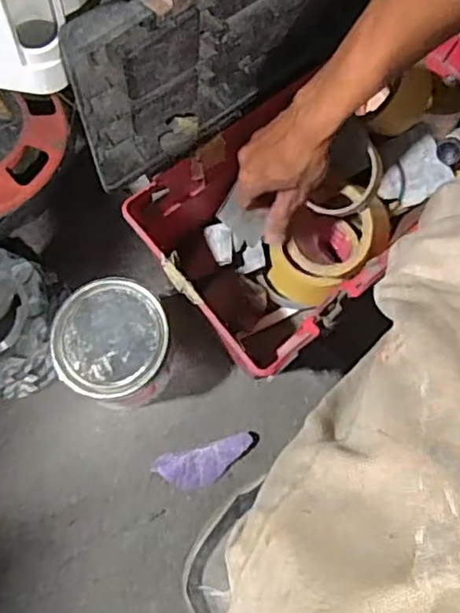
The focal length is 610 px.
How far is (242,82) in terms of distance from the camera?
0.563 metres

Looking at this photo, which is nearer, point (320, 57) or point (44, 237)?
point (320, 57)

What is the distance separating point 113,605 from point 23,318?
0.886 ft

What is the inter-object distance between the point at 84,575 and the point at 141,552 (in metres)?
0.053

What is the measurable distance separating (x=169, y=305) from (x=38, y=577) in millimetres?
269

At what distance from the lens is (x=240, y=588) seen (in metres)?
0.231

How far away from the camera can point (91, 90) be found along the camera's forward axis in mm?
416

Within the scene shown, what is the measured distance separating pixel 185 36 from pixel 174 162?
0.149 metres

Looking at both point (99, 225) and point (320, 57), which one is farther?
point (99, 225)

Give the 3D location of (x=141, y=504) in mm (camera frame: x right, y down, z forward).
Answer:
(-84, 178, 635)

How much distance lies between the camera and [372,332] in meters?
0.683

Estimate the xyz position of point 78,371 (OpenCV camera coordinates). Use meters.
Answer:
(-0.127, 0.048, 0.531)

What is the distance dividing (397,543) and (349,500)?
0.078 feet

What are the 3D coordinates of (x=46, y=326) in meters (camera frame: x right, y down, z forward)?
(-0.182, 0.012, 0.619)

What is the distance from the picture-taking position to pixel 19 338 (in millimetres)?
618

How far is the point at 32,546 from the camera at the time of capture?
62.2 cm

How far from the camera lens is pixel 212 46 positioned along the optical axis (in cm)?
47.2

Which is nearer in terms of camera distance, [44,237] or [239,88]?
[239,88]

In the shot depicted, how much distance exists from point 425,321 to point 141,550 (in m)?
0.451

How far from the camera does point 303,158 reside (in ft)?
1.597

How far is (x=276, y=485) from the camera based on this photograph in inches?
9.96
